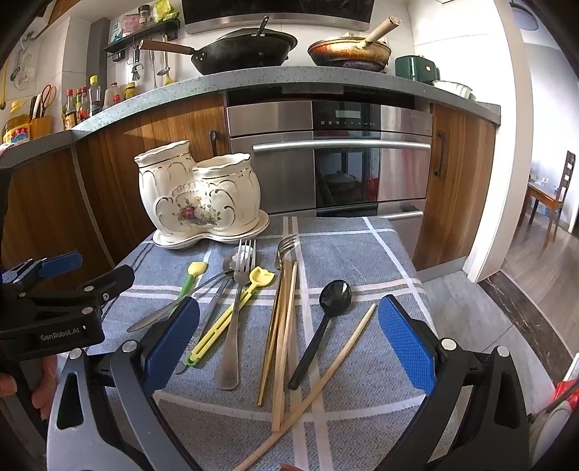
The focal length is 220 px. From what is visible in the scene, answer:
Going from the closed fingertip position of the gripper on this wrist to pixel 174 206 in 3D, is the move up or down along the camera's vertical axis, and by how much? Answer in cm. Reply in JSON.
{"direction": "up", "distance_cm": 7.7}

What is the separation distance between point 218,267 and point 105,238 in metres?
0.546

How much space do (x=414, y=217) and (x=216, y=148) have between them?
593 mm

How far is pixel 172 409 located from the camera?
0.115 m

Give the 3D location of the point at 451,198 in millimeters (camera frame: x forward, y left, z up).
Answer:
(657, -613, 147)

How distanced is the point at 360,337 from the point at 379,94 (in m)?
0.685

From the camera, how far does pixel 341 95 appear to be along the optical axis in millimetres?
549

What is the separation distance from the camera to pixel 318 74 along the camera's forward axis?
40.2 cm

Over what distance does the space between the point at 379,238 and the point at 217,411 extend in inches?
11.37

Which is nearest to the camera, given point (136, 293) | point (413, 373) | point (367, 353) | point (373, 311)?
point (413, 373)

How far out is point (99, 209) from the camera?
1.583 ft

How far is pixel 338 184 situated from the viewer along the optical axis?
57.7 centimetres

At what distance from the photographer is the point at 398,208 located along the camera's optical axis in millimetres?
643

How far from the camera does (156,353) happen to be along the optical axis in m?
0.063

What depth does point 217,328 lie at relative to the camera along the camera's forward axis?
18.5 centimetres

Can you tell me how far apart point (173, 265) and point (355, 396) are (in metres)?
0.271

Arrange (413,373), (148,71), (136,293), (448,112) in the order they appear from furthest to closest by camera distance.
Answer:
(148,71) > (448,112) > (136,293) > (413,373)

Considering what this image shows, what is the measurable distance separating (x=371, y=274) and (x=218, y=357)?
18.3 cm

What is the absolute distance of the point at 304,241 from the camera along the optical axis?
0.311 meters

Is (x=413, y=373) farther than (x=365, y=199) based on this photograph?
No

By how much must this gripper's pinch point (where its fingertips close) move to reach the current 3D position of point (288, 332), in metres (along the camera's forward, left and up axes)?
(0.054, -0.001, -0.046)

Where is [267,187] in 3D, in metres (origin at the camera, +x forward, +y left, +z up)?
(0.551, 0.048, 0.127)

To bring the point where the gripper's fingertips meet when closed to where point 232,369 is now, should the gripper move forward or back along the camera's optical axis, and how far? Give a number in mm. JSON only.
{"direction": "forward", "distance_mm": 24}

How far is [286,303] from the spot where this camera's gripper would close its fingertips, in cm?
9.0

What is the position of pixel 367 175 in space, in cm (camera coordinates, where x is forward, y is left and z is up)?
(57.4, -22.5, 17.4)

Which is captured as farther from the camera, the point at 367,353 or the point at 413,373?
the point at 367,353

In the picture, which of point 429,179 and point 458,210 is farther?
point 458,210
